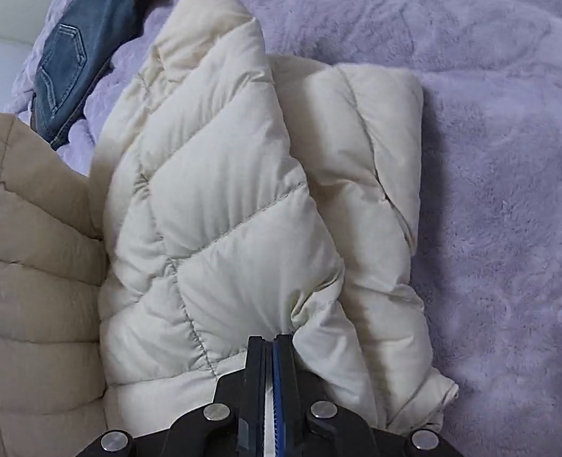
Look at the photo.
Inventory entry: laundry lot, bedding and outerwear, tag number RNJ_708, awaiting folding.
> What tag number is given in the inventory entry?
RNJ_708
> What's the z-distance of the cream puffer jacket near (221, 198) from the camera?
0.133 m.
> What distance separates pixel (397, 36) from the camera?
0.181 m.
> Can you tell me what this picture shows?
A black gripper is over a folded, cream-colored quilted puffy item on a fuzzy lavender surface, with some blue denim in the top left corner.
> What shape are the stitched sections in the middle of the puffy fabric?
Roughly four-sided, like slanted diamonds
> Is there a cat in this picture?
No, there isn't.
